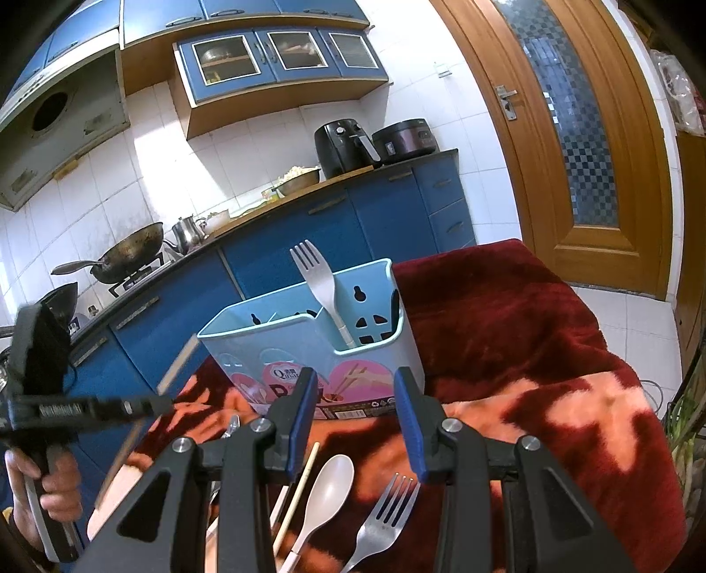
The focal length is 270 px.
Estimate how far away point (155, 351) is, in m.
0.569
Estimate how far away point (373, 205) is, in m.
0.940
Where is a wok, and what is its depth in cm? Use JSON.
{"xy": [138, 249], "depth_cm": 62.0}
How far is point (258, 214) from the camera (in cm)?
67.1
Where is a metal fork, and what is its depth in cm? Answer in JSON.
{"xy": [376, 536], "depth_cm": 11.7}
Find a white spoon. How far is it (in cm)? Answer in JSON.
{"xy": [334, 480], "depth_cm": 15.5}
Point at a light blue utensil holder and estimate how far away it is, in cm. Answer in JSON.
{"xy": [263, 339], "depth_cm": 19.6}
